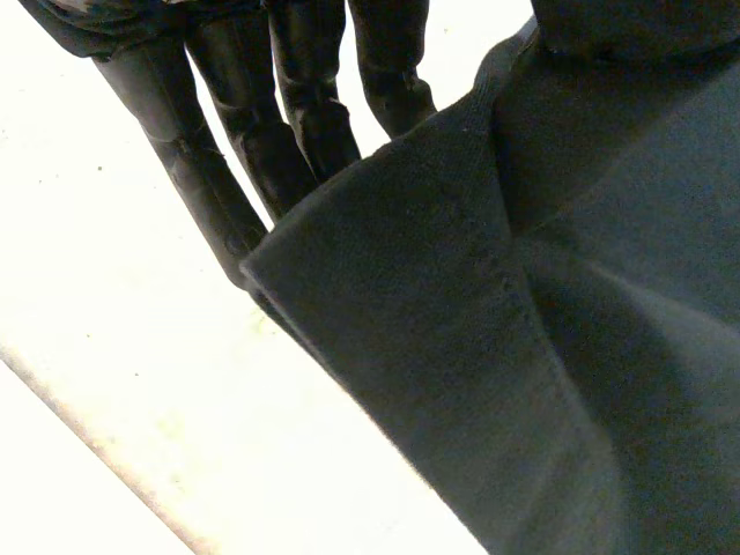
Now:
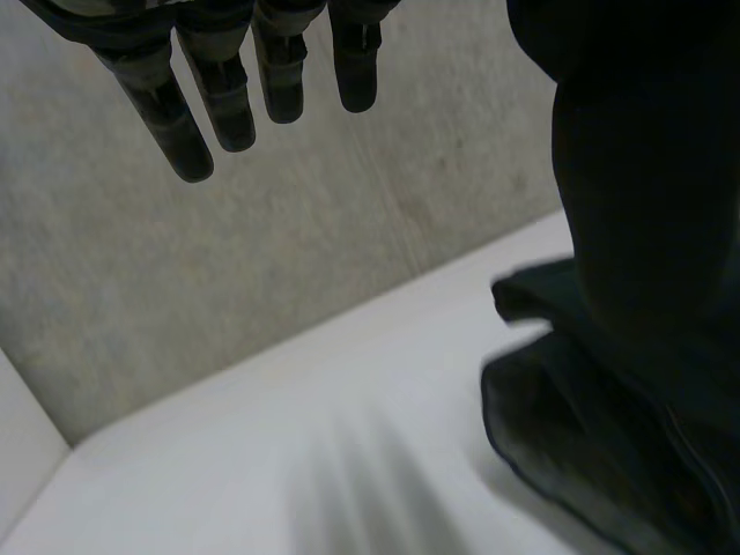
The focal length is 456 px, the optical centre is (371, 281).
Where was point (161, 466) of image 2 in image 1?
out of view
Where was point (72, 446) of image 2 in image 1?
out of view
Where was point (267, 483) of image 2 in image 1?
out of view
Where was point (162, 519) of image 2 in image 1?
out of view
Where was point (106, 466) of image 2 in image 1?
out of view
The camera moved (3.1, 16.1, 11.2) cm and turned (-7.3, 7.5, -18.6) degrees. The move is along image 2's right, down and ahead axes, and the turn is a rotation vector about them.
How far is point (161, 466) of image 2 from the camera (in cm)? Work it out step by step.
In image 1: out of view, so can't triangulate
Depth ~ 50.9 cm
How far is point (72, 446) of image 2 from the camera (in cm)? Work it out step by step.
In image 1: out of view, so can't triangulate
Depth ~ 62.8 cm
